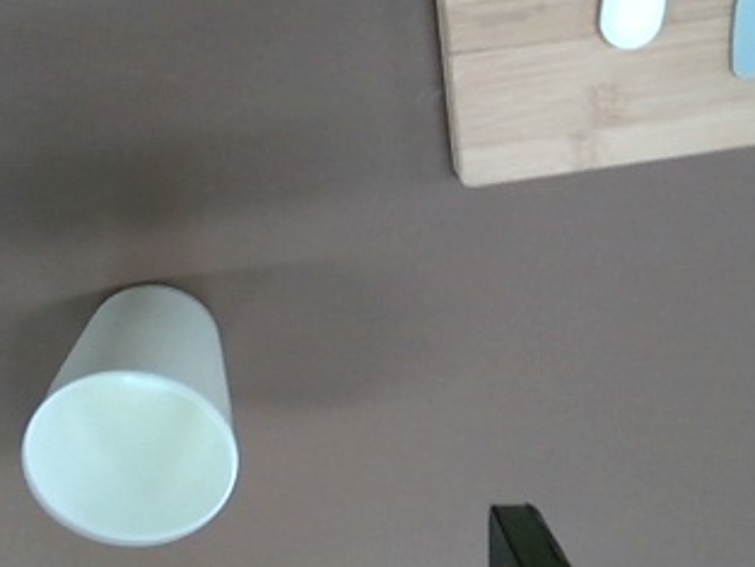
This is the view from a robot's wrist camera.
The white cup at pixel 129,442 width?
I'd put it at 7.4 centimeters.
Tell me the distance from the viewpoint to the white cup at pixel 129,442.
Close to 38.0 centimeters.
